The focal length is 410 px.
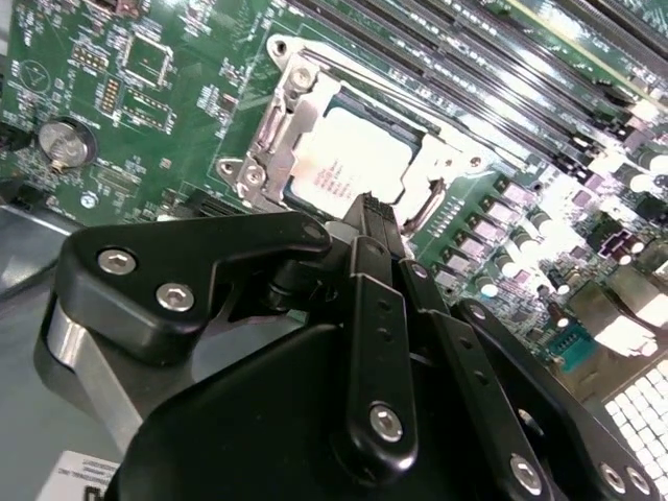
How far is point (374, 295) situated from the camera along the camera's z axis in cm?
9.5

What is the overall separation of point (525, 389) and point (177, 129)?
0.161 metres

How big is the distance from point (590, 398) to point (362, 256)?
170 mm

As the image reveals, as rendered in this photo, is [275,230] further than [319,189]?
No

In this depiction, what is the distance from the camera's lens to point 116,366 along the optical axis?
0.222 feet

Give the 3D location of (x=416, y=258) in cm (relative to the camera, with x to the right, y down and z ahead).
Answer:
(4.2, 0.5, 20.4)

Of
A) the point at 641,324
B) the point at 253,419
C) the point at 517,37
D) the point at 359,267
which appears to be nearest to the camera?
the point at 253,419

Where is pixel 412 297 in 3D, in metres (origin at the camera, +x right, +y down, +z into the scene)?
(0.022, 0.014, 0.113)

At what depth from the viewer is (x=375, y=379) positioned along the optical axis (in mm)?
71

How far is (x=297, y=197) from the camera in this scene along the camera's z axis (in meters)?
0.185

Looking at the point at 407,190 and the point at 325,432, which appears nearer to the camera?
the point at 325,432

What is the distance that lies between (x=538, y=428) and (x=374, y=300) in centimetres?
4.8

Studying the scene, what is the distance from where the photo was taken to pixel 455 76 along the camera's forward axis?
16.0 cm

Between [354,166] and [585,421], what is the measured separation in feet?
0.394

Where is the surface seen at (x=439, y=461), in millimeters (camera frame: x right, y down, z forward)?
(18, 37, 70)

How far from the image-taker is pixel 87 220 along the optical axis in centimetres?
20.0

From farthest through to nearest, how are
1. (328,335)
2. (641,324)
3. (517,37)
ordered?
1. (641,324)
2. (517,37)
3. (328,335)

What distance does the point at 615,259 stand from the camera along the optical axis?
0.191 meters

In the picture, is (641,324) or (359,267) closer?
(359,267)

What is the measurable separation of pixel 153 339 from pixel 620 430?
0.707 ft

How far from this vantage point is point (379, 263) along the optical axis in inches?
4.62

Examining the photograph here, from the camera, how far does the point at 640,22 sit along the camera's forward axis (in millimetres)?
149

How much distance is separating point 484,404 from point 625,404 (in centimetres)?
16.5
